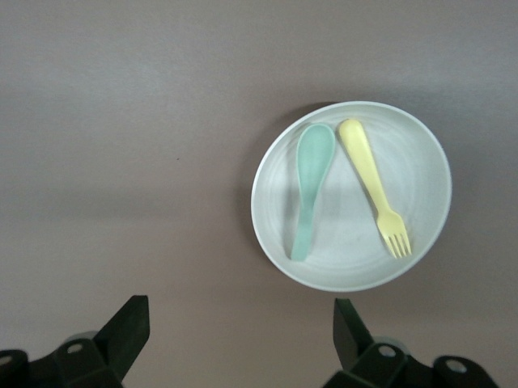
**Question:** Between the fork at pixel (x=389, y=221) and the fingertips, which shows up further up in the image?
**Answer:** The fork at pixel (x=389, y=221) is further up in the image.

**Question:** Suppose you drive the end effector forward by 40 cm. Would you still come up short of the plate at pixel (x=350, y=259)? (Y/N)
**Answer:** N

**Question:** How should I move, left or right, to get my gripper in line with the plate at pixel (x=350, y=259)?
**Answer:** From what I can see, right.

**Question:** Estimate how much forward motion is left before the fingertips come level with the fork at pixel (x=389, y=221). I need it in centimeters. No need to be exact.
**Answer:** Something like 17 cm.

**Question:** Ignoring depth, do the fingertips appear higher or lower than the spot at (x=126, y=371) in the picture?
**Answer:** In the picture, the fingertips appear higher than the spot at (x=126, y=371).

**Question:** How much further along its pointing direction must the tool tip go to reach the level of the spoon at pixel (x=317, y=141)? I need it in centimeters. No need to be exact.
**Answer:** Around 15 cm to go.

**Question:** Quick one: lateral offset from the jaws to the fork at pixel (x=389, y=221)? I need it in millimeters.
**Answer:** 148 mm right or so.

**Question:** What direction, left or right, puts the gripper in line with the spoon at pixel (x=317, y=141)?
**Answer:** It's right for the spoon at pixel (x=317, y=141).

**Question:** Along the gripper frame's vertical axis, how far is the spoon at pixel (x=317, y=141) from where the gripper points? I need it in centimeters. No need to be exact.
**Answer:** Go 10 cm up.

